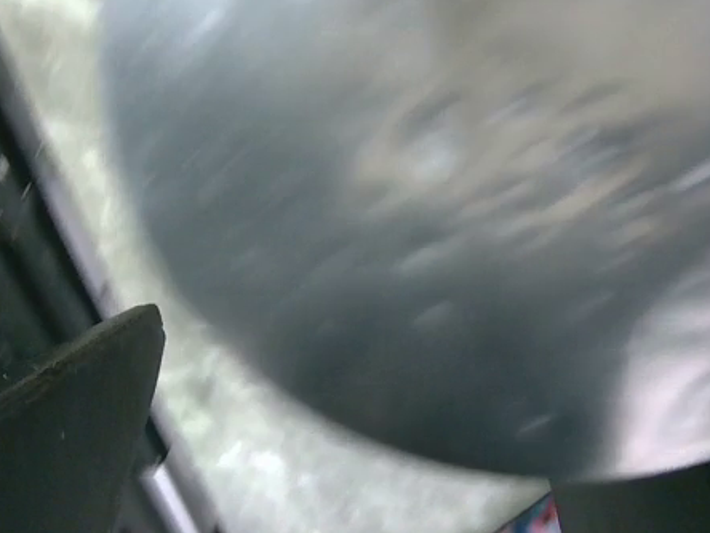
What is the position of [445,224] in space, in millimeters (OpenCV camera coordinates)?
(9, -4, 61)

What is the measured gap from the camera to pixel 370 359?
0.07m

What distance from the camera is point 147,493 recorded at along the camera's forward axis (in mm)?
271

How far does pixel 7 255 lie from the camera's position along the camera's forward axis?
0.21 m

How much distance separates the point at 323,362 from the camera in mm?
73

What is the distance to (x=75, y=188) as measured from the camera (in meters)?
0.19

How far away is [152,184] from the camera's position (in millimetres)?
65

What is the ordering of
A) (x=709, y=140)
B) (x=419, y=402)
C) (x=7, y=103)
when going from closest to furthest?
(x=709, y=140) → (x=419, y=402) → (x=7, y=103)

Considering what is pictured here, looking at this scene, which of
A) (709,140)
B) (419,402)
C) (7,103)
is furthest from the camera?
(7,103)

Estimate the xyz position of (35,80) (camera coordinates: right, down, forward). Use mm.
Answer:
(-90, -52, 175)

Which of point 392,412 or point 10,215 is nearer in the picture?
point 392,412

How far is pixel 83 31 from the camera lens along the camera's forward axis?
16.4cm

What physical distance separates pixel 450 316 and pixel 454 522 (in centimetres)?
20.7

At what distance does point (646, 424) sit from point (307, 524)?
226 millimetres

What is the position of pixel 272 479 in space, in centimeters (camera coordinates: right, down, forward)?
(-3.3, 8.5, 25.5)

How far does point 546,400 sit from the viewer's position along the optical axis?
6.9cm

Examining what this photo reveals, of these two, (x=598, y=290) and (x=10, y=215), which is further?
(x=10, y=215)

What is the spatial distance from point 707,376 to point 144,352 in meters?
0.11

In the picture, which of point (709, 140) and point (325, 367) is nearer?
point (709, 140)

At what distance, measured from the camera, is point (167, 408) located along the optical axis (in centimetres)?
24.3

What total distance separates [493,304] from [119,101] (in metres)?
0.04

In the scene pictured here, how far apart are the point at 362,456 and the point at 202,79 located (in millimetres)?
201
